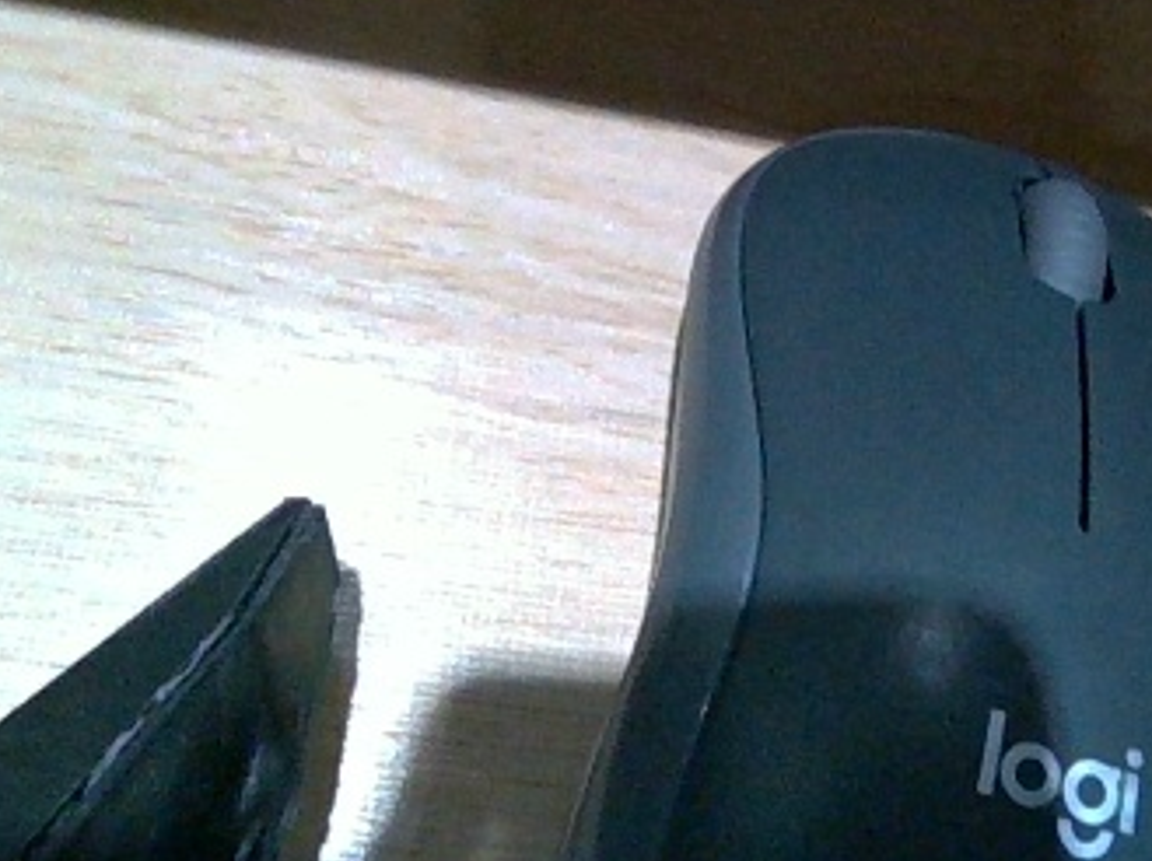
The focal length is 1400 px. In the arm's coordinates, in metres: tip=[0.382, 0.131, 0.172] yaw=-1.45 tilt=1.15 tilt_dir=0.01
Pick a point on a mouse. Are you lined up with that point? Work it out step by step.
Mouse: at (964, 768)
Where the gripper would land, going straight down: (884, 557)
Gap right in the picture ≈ 0.004 m
Gap up in the picture ≈ -0.016 m
Picture right, in the arm's axes = (cos(yaw), sin(yaw)) = (cos(-1.45), sin(-1.45)) = (0.121, -0.993)
Picture up, in the arm's axes = (-sin(yaw), cos(yaw)) = (0.993, 0.121)
Move = gap right × picture right + gap up × picture up = 0.004 × (0.121, -0.993) + (-0.016) × (0.993, 0.121) = (-0.015, -0.006) m
New position = tip + move = (0.382, 0.131) + (-0.015, -0.006) = (0.367, 0.125) m
Length of the move = √((-0.015)² + (-0.006)²) = 0.016 m
Lined up (within 0.02 m)? 0.016 < 0.02, so yes
